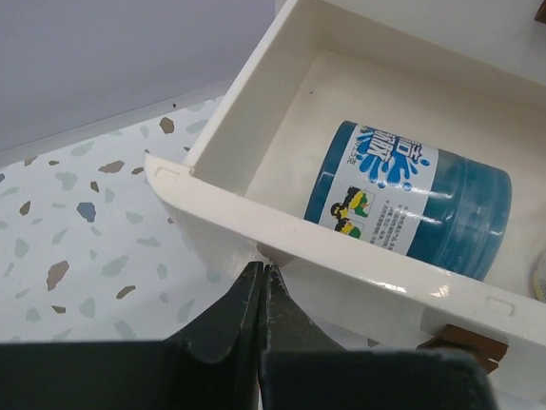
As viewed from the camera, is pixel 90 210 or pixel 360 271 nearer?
pixel 360 271

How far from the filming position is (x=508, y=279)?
193 mm

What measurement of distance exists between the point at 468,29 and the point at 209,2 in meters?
0.244

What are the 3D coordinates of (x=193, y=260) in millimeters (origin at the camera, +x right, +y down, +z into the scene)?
(-58, 41, 273)

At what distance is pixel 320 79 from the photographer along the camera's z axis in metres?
0.238

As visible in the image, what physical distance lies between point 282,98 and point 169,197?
112 millimetres

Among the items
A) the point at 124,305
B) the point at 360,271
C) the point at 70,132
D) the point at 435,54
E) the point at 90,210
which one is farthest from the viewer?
the point at 70,132

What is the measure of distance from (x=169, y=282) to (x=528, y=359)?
215 millimetres

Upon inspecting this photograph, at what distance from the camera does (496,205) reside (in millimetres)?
142

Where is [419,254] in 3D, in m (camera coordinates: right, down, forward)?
(0.056, 0.019, 0.140)

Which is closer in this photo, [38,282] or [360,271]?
[360,271]

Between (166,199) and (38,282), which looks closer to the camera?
(166,199)

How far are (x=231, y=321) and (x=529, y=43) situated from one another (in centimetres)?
16.7

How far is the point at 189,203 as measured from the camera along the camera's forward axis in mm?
134

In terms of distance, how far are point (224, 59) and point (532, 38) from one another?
0.288 meters

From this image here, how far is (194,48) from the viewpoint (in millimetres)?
356

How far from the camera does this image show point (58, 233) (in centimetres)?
28.3

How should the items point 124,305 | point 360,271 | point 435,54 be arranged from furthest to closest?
point 124,305 > point 435,54 > point 360,271

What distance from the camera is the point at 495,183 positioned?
14.7 cm

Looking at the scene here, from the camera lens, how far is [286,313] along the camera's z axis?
94mm

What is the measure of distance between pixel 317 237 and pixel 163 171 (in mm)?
62

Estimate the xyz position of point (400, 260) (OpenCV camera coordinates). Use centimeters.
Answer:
(4.2, 1.8, 12.0)

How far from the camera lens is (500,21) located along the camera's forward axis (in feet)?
0.505
